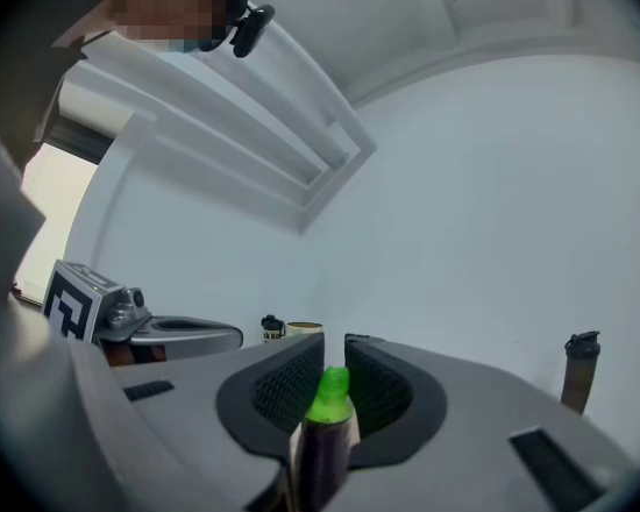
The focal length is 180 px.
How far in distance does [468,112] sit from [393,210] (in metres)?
0.63

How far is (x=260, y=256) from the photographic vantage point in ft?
3.02

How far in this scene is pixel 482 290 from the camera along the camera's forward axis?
420mm

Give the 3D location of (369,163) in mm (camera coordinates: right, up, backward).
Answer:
(265, 505, -858)

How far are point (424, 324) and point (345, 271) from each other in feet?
1.34

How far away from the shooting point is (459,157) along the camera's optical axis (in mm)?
529

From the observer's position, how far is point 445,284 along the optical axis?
508 millimetres

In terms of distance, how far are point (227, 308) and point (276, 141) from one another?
0.98 metres

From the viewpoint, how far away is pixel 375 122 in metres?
0.90

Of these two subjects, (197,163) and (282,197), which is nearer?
(197,163)

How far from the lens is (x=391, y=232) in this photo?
0.69m

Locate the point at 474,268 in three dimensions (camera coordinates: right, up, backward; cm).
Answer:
(50.0, -4.5, -45.1)

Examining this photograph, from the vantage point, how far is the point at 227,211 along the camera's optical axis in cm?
84.1

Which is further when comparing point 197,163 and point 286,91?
point 197,163

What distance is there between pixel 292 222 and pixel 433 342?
0.96m

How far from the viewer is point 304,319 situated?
925 millimetres

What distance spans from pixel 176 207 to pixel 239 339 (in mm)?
831

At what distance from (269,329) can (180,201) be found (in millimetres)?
715

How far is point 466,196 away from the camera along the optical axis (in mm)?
500

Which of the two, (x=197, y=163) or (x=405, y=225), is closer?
(x=405, y=225)

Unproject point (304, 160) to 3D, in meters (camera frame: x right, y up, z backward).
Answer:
(-0.112, 0.639, -1.076)

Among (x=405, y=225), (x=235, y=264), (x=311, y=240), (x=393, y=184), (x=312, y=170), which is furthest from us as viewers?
(x=312, y=170)

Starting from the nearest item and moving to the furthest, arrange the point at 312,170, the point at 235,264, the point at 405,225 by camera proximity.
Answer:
1. the point at 405,225
2. the point at 235,264
3. the point at 312,170
